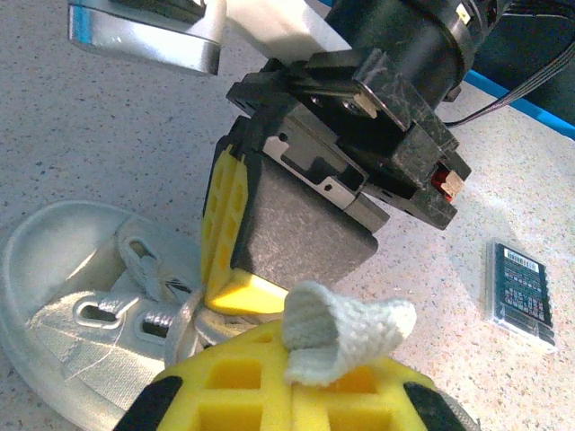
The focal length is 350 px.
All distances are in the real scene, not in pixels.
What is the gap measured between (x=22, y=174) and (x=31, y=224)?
0.315 feet

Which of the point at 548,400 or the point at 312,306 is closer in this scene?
the point at 312,306

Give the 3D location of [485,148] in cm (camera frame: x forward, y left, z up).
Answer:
(43.4, -24.8, 8.3)

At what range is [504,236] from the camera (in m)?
0.344

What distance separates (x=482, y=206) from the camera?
36.2 cm

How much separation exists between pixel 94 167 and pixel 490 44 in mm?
607

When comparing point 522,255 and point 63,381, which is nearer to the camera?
point 63,381

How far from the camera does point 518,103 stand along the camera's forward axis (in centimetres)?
57.9

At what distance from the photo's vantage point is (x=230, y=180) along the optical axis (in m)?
0.136

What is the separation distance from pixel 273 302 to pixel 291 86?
0.250 ft

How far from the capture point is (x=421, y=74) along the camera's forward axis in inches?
4.64

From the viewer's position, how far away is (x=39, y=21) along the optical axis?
34.3cm

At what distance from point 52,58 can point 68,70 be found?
21 mm

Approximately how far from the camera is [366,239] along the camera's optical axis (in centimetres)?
12.9

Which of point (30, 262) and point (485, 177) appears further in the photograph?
point (485, 177)

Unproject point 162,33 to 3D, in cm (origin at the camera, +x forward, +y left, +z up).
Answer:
(9.3, 3.4, 4.9)

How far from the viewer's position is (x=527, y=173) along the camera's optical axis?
16.83 inches

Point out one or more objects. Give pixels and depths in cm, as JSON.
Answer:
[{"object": "shoe", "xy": [72, 313], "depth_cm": 15.6}]
